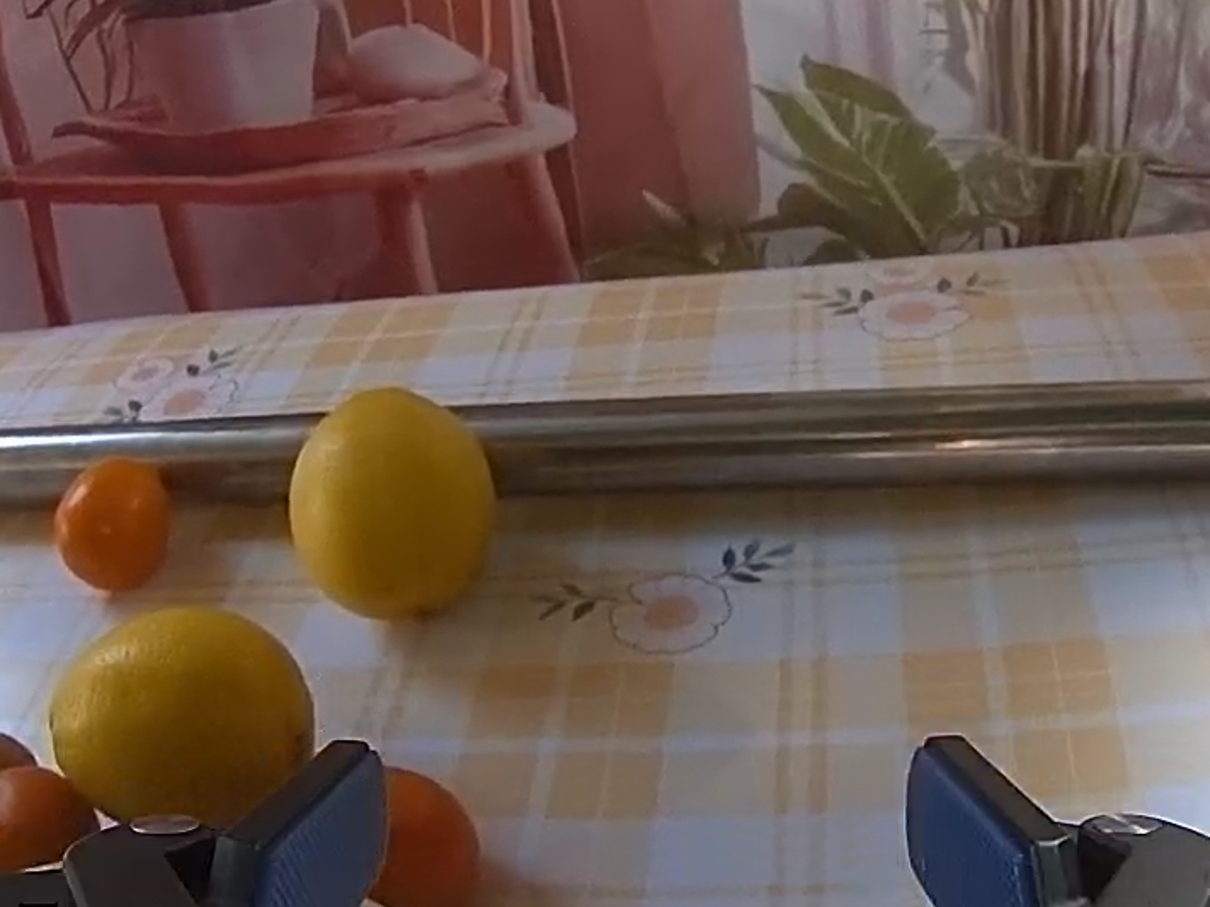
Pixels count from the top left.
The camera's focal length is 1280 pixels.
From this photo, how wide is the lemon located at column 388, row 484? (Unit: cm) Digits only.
5.3

